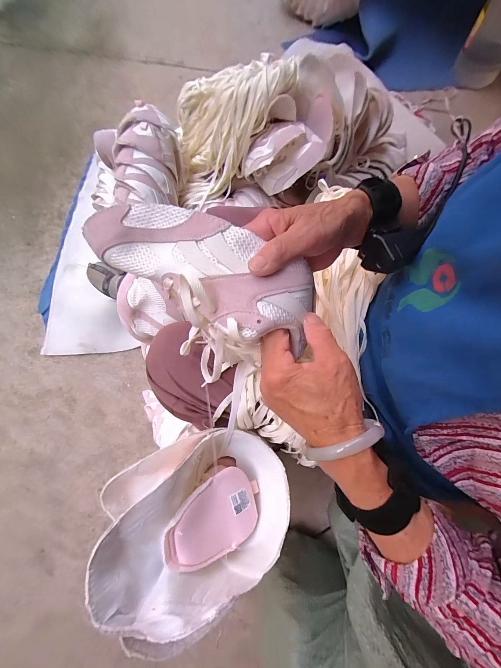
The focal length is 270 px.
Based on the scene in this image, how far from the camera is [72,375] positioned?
783 millimetres

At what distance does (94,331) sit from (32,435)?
32.6cm

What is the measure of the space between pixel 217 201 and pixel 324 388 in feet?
2.359

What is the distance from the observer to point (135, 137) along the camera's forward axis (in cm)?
63.7

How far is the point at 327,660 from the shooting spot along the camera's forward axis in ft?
1.330

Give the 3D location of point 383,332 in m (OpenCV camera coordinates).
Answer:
(0.146, -0.002, 0.293)

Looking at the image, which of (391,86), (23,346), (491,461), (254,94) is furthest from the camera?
(391,86)

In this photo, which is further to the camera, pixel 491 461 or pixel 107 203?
pixel 107 203

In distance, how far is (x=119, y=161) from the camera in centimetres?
66.0

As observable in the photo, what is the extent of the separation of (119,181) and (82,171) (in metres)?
0.542

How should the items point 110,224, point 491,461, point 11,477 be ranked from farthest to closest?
point 11,477, point 110,224, point 491,461

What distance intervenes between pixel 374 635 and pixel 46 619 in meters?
0.716

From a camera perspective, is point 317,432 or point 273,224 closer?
point 317,432

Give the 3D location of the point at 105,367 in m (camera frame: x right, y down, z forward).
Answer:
(-0.424, 0.099, 0.784)

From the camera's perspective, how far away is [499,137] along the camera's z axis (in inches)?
9.92

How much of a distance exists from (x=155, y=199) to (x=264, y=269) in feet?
1.934

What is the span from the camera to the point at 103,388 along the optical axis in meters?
0.766

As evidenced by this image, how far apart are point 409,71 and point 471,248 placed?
1596mm

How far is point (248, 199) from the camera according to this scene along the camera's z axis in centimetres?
76.1

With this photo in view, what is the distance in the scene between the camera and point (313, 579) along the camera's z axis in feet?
1.655

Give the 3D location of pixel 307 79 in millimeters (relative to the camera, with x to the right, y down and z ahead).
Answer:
(126, -565, 595)

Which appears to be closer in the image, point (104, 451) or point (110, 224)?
point (110, 224)

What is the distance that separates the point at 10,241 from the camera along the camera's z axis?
3.042 ft
